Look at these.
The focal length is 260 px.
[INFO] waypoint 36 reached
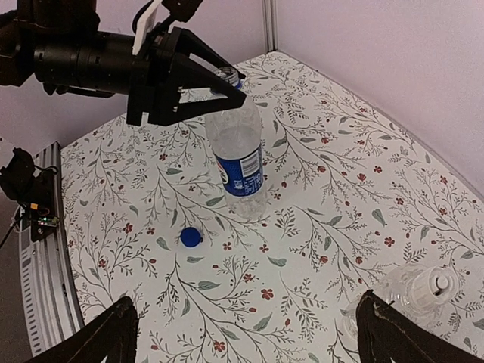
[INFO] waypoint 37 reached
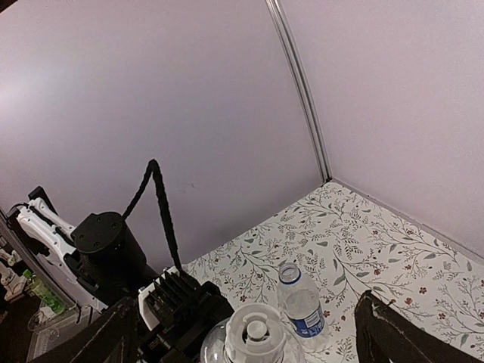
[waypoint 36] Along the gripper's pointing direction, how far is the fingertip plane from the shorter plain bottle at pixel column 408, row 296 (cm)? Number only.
4

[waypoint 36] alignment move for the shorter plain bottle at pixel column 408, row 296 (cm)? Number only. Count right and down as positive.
13, 7

